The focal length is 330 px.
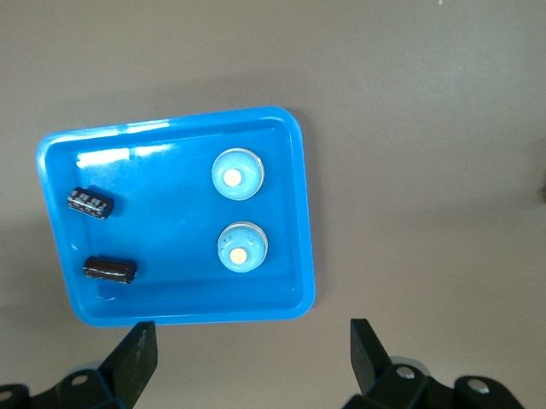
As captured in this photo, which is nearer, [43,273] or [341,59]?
[341,59]

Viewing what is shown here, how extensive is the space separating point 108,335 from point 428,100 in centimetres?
53.8

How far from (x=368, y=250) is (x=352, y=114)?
0.559 ft

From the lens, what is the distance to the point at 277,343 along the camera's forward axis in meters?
0.462

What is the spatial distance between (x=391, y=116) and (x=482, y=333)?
1.019 feet

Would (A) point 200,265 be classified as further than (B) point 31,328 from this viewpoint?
No

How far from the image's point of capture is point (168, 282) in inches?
17.95

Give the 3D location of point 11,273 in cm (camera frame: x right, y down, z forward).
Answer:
(-38.6, 9.9, 47.9)

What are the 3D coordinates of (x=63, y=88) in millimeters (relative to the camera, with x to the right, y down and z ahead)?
(-269, -150, 415)

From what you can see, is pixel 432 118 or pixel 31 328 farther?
pixel 31 328

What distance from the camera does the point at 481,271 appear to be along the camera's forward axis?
0.416 metres

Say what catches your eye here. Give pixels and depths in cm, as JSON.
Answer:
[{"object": "capacitors", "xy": [111, 270], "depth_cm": 42.5}, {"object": "bells", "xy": [235, 175], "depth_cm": 37.4}, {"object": "tray", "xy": [303, 213], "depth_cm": 38.7}]

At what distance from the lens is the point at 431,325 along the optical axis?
0.436m

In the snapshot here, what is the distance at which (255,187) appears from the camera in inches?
15.37

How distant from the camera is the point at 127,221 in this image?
44.1 centimetres

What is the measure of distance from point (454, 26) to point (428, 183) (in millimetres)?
176

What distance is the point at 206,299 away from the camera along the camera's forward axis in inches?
17.71

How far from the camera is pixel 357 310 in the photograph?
44.1cm
